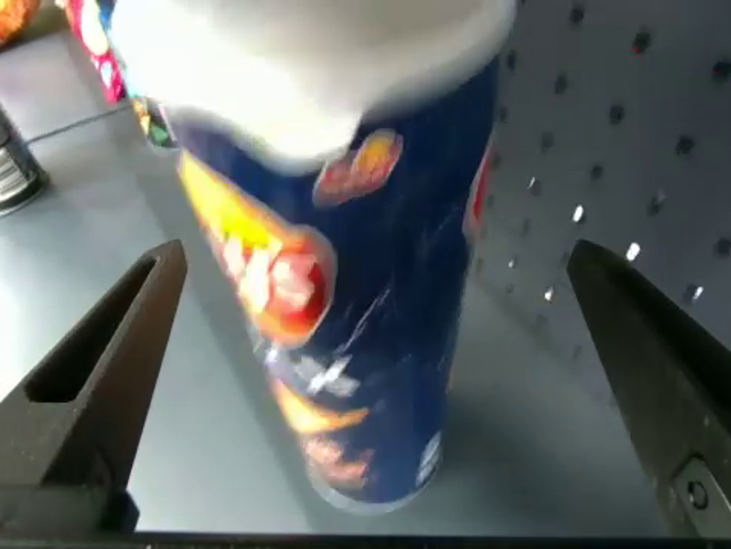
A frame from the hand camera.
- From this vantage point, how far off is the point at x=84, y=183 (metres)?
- 0.391 metres
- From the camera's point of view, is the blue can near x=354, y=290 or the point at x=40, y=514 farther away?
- The blue can near x=354, y=290
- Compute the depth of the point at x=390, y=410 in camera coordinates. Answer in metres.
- 0.154 metres
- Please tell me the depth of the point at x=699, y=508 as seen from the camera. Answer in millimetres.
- 82 millimetres
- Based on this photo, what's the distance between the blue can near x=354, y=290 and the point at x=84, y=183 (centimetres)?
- 36.6 centimetres
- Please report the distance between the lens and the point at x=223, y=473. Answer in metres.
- 0.236 metres
